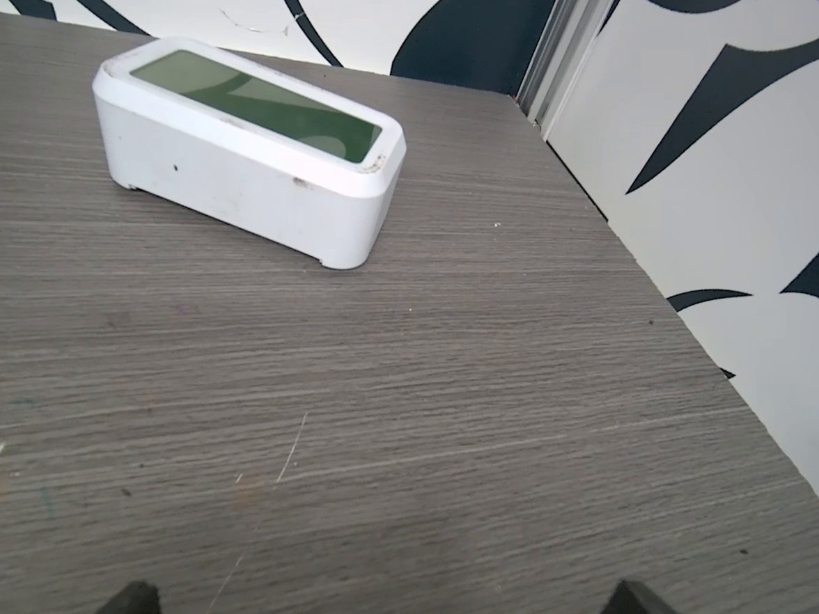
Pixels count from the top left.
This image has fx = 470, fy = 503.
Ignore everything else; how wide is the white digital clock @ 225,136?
8.0 cm.
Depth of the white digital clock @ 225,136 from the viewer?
19.9 cm.
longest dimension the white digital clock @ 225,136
13.5 cm.
